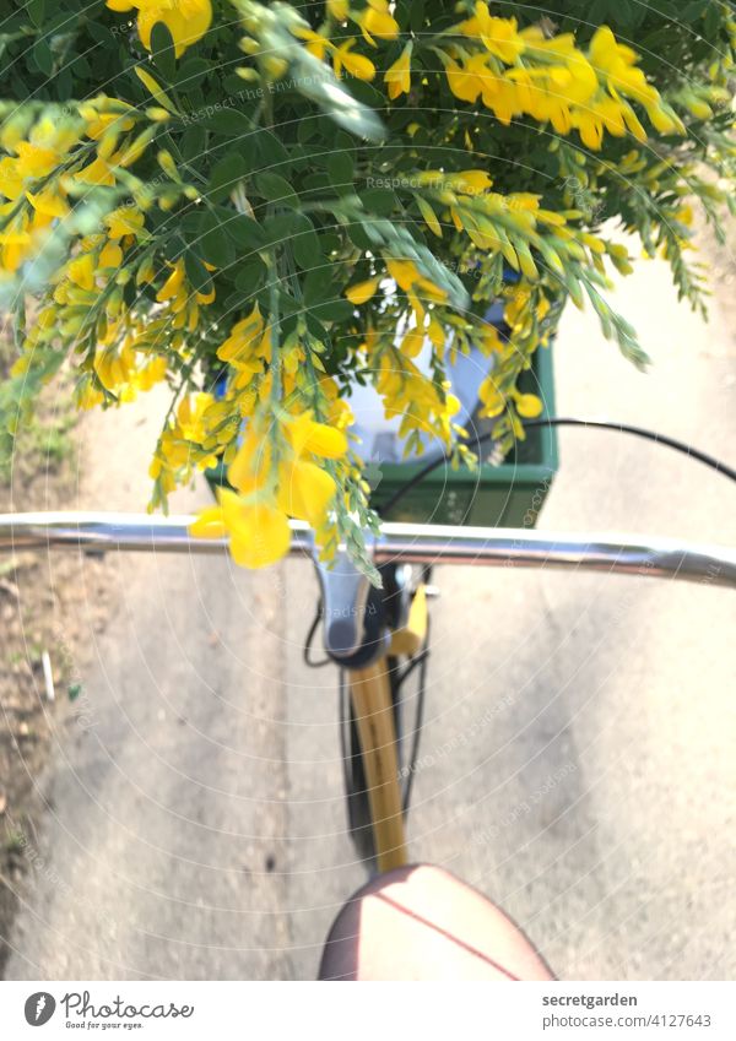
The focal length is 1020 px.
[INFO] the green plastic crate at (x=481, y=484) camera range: 91.3 cm.
